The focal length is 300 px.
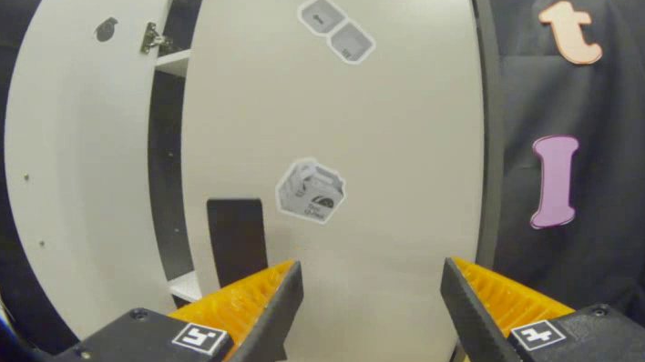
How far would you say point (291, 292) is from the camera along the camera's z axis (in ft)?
0.458

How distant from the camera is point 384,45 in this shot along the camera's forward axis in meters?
0.238

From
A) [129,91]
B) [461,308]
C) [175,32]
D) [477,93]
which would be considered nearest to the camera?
[461,308]

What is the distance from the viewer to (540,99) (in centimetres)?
62.8

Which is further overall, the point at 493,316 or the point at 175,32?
the point at 175,32

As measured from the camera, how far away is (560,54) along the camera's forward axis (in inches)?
23.08

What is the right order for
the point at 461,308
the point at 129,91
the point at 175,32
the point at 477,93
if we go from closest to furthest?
the point at 461,308 < the point at 477,93 < the point at 129,91 < the point at 175,32

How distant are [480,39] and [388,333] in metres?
0.365

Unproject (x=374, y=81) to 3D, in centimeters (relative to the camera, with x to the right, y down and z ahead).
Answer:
(4.6, -10.1, 24.5)

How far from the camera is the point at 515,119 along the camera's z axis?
662 mm

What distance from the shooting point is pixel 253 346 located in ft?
0.276

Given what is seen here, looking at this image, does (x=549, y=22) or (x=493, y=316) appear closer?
(x=493, y=316)

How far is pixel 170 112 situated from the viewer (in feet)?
1.555

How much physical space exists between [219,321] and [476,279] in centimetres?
11.5

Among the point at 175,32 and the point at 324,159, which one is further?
the point at 175,32

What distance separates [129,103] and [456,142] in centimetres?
46.4

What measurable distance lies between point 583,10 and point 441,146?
1.014m

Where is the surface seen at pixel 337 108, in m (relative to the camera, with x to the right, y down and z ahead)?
(0.013, -0.073, 0.255)

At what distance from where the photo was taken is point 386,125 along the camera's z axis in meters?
0.249

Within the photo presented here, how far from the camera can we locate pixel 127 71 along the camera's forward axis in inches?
14.01

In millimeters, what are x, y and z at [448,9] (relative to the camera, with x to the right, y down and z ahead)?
(119, -190, 220)

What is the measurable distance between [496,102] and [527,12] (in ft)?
2.717

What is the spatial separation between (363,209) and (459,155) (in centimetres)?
10.4
